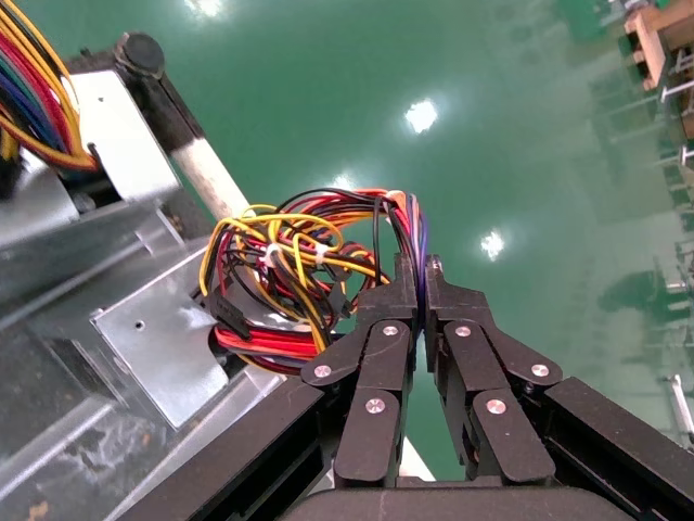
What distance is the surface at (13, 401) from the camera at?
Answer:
approximately 12.3 inches
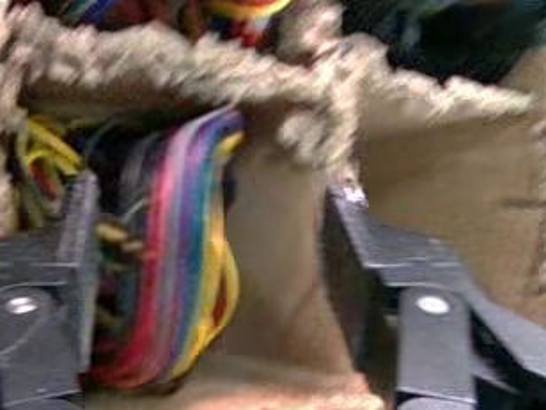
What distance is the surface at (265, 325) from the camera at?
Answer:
approximately 8.9 inches
